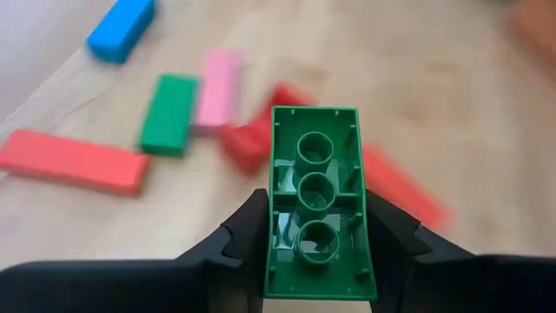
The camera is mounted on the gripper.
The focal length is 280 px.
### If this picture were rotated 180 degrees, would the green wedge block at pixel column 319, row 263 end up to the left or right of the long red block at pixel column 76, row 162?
left

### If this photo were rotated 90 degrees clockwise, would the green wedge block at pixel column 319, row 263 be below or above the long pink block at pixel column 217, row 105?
below

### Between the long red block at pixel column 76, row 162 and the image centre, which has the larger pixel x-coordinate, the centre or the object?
the centre

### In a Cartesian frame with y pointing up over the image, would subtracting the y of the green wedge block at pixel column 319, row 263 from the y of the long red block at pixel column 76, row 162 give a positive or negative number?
positive

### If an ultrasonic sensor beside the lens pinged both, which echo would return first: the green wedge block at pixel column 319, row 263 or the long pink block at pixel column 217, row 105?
the green wedge block

